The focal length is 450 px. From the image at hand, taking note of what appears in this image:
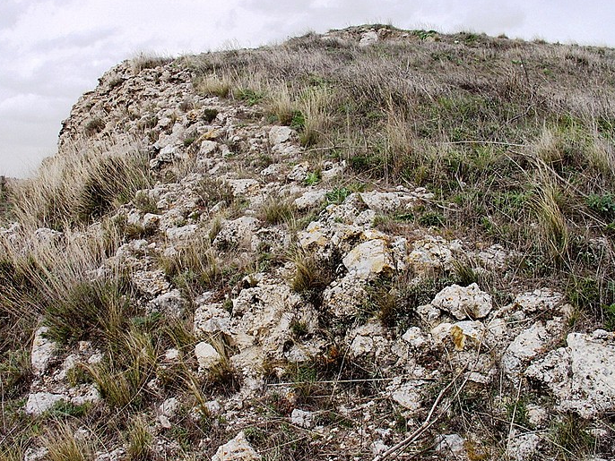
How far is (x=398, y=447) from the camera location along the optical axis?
2.53m

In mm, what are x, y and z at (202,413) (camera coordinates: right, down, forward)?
(-692, 1197, 2957)

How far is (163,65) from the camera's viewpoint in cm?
1085

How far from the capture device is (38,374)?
3511 mm

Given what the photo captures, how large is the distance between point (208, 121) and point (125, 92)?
160 inches

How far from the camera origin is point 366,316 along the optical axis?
3.29 m

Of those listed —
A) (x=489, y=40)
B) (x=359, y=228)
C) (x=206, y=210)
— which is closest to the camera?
(x=359, y=228)

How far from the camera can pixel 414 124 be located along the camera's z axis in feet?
19.1

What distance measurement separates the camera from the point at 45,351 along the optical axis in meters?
3.65

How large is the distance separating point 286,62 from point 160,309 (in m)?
7.38

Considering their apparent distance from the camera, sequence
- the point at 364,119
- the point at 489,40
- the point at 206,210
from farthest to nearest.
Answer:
the point at 489,40
the point at 364,119
the point at 206,210

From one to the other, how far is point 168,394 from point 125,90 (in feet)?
29.4

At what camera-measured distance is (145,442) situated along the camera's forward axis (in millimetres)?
2808

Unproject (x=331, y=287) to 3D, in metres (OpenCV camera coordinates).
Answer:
(0.18, 0.45, 3.52)

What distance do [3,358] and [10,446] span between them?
105cm

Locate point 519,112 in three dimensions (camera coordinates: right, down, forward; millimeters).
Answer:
(2882, -1614, 6176)

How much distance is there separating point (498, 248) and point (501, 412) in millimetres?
1333

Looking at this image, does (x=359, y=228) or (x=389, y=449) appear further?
(x=359, y=228)

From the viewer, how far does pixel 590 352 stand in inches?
105

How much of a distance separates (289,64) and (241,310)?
7.27m

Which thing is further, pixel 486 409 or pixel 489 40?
pixel 489 40

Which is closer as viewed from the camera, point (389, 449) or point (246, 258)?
point (389, 449)

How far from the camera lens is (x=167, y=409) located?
304 centimetres
